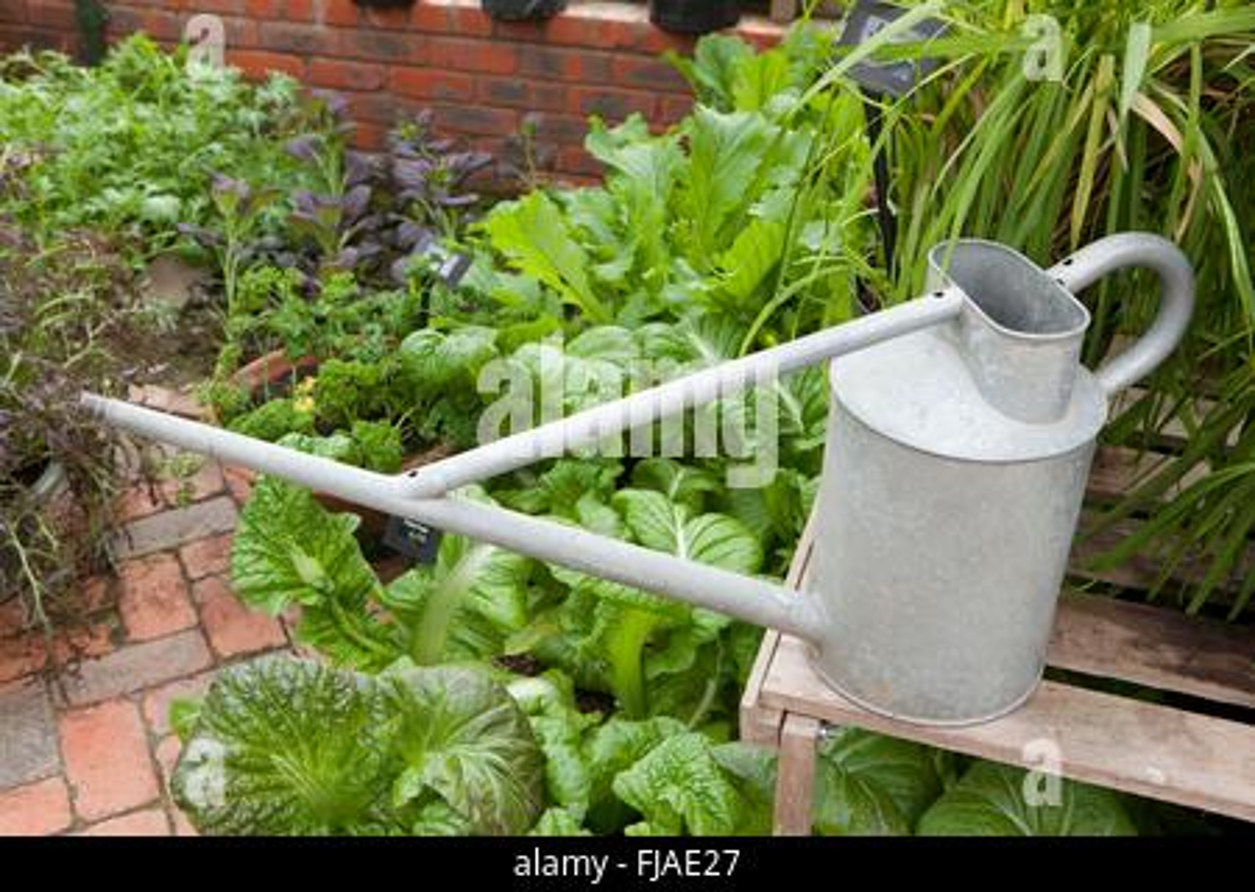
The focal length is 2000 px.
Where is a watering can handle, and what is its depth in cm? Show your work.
Pixel: (1169, 299)
Edge pixels: (1122, 235), (1150, 372)
Apparent span = √((1150 - 1122)² + (372 - 235)²) = 140 px
Real span ≈ 10.4 cm
Depth = focal length × real span / apparent span = 2000 × 10.4 / 140 = 148.6 cm
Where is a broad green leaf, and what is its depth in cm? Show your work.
Pixel: (1013, 809)
Edge pixels: (932, 804), (1128, 815)
Apparent span = √((1128 - 932)² + (815 - 804)²) = 196 px
Real span ≈ 16.8 cm
Depth = focal length × real span / apparent span = 2000 × 16.8 / 196 = 171.4 cm
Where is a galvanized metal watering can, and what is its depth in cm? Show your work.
Pixel: (888, 494)
Edge pixels: (110, 419), (1089, 452)
Apparent span = √((1089 - 110)² + (452 - 419)²) = 980 px
Real span ≈ 73.1 cm
Depth = focal length × real span / apparent span = 2000 × 73.1 / 980 = 149.2 cm
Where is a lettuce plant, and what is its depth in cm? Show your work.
Pixel: (358, 754)
Edge pixels: (182, 751), (539, 756)
Apparent span = √((539 - 182)² + (756 - 751)²) = 357 px
Real span ≈ 31.6 cm
Depth = focal length × real span / apparent span = 2000 × 31.6 / 357 = 177.0 cm
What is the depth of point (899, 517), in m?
1.487
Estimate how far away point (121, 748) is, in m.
2.072
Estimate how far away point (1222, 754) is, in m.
1.546
